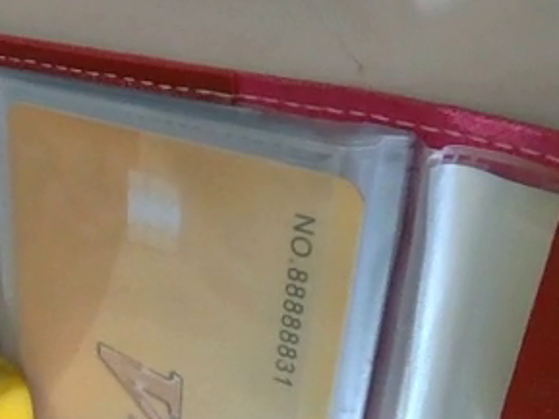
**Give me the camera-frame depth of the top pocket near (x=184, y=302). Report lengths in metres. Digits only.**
0.103

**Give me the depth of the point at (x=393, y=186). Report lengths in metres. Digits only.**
0.092

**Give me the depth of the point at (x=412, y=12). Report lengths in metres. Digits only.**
0.093

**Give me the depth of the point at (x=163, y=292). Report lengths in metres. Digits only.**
0.104

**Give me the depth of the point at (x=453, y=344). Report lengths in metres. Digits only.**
0.101

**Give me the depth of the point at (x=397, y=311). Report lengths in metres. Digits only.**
0.100

